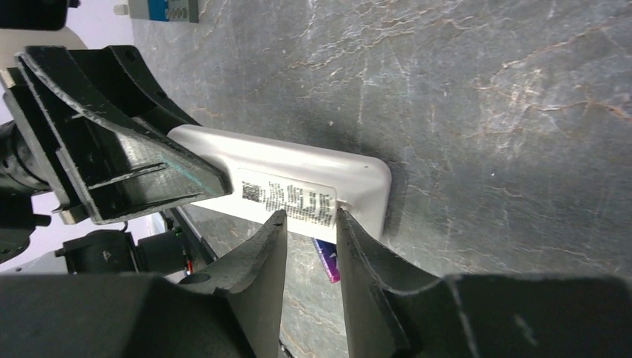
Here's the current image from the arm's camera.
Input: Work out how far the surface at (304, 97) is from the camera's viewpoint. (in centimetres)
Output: Roughly 20.2 centimetres.
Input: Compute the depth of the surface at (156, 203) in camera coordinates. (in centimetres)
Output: I'd say 18.7 centimetres.
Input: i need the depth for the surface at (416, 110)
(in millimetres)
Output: Maybe 142 millimetres.
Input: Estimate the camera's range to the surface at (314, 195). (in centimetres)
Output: Roughly 15.8 centimetres from the viewpoint.
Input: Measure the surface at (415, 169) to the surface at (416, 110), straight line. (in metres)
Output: They're about 0.027 metres apart.
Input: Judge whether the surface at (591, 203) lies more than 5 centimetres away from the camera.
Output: yes
